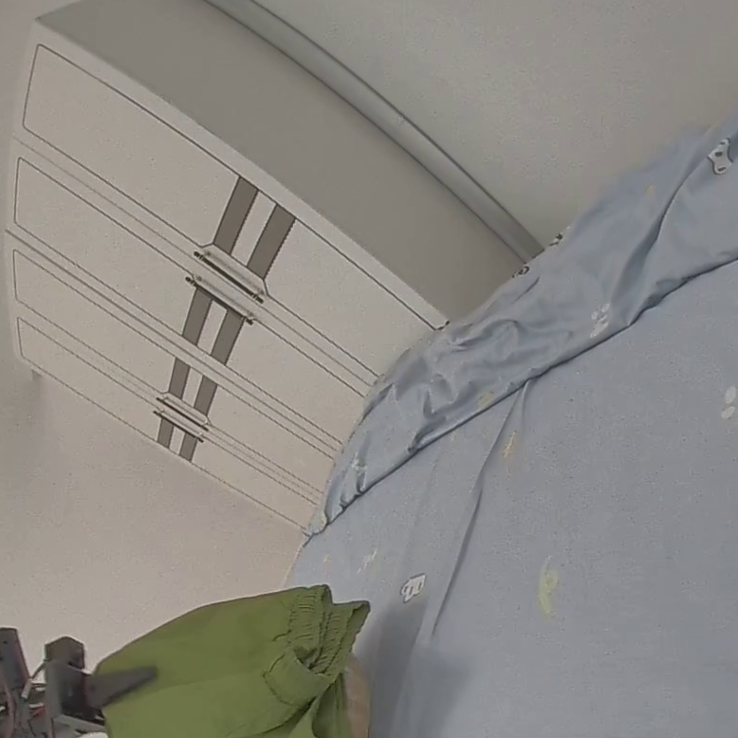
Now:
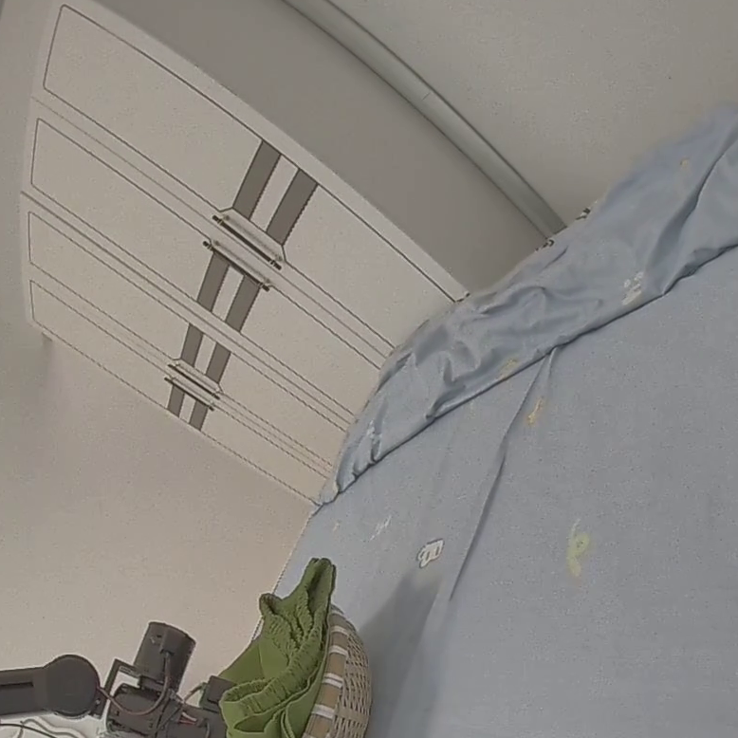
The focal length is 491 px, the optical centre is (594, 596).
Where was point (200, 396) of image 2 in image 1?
[189, 429]
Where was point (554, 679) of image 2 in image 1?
[527, 715]
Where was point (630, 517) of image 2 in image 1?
[595, 555]
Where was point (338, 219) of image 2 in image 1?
[317, 252]
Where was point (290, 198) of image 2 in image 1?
[270, 233]
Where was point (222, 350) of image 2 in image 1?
[209, 383]
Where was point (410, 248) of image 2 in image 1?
[389, 278]
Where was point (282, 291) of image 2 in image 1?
[265, 324]
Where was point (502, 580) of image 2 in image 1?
[479, 616]
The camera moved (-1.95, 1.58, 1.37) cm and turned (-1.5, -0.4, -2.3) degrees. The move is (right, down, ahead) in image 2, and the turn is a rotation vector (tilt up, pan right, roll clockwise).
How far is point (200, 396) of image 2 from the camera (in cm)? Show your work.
Same point in image 1: (189, 429)
Lens distortion: too large to triangulate
Depth ≈ 156.3 cm
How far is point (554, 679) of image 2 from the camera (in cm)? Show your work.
Same point in image 1: (527, 715)
Lens distortion: small
Corrected for the turn = (527, 715) rotated by (1.5, 0.4, 2.3) degrees = (526, 699)
Disparity in x = 526 - 554 = -28 px
Pixels from centre = 526 - 594 = -68 px
Depth = (focal length × move right - pixels from centre × move ahead) / disparity = (491 × (-1.95) - (-68) × 1.37) / (-28) = (-957.45 - (-93.16)) / (-28) = -864.29 / (-28) = 30.9 cm
